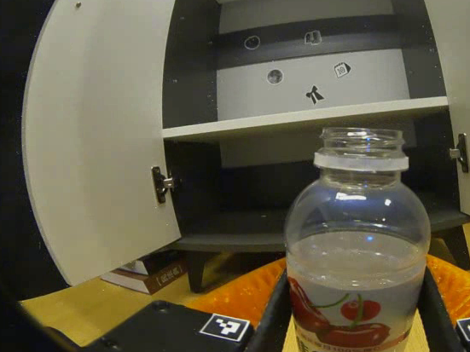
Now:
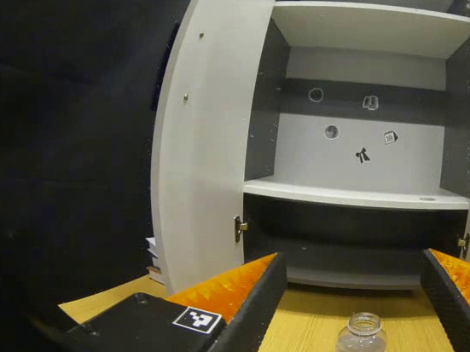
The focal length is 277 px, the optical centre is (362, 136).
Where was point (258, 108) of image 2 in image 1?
[179, 56]
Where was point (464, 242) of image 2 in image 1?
[458, 150]
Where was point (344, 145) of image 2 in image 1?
[291, 87]
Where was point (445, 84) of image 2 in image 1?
[392, 8]
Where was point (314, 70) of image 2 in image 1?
[248, 20]
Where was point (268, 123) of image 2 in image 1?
[202, 79]
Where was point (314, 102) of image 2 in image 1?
[251, 50]
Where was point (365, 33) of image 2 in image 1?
out of view
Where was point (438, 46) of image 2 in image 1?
out of view
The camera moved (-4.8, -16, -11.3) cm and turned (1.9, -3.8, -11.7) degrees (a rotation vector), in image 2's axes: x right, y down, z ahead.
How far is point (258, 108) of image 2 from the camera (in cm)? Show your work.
Same point in image 1: (179, 56)
Lens distortion: too large to triangulate
Estimated depth ≈ 55.8 cm
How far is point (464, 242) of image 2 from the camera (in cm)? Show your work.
Same point in image 1: (458, 150)
Lens distortion: too large to triangulate
Estimated depth ≈ 46.2 cm
